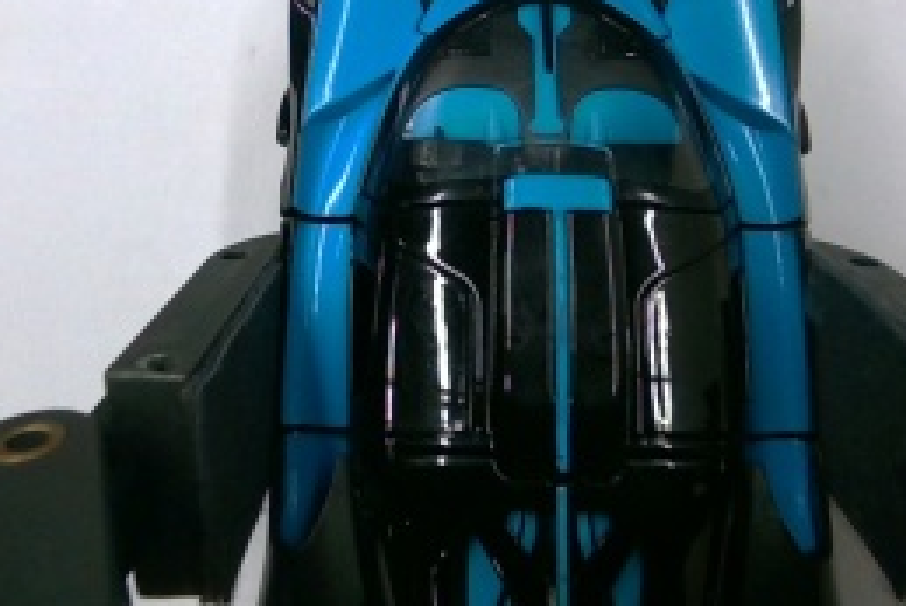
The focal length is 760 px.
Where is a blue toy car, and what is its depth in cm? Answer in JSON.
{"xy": [547, 397], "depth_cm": 7.5}
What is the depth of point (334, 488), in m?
0.077
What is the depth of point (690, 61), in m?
0.088
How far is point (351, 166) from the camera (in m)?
0.085
